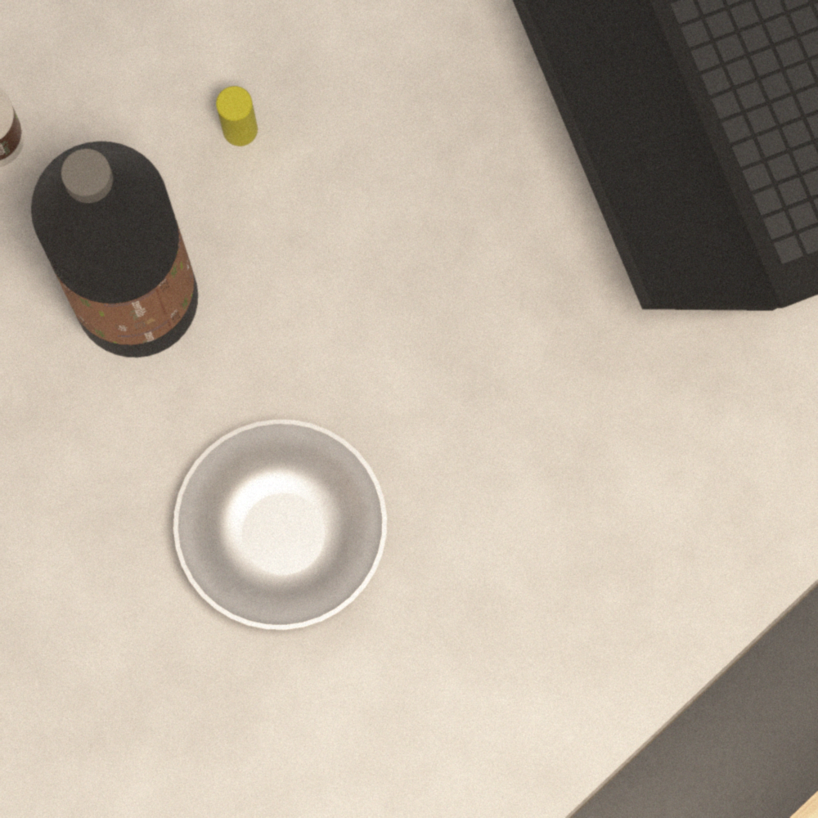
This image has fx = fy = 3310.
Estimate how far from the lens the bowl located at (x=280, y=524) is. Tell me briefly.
Maybe 7.5 feet.
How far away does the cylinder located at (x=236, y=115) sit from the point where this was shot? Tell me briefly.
Close to 7.5 feet.
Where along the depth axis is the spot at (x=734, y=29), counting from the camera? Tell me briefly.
About 7.7 feet from the camera.
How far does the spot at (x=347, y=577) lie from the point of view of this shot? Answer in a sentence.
The spot at (x=347, y=577) sits about 7.5 feet away.
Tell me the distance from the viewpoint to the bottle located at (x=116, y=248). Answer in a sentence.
The camera is 6.8 feet from the bottle located at (x=116, y=248).
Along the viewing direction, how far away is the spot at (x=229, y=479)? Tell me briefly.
7.5 feet or so.
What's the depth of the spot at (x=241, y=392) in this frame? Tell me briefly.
About 7.6 feet from the camera.
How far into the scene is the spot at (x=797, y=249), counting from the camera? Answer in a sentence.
The camera is 7.6 feet from the spot at (x=797, y=249).
